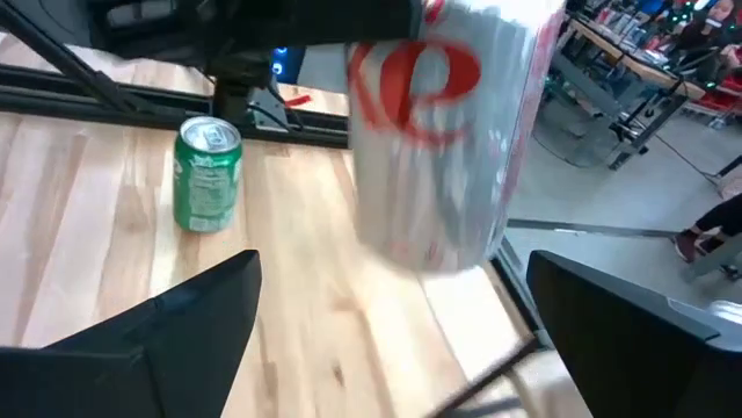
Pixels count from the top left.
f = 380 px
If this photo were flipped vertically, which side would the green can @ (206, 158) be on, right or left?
left
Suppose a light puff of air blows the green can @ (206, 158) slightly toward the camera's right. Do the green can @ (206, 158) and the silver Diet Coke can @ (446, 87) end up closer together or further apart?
closer together
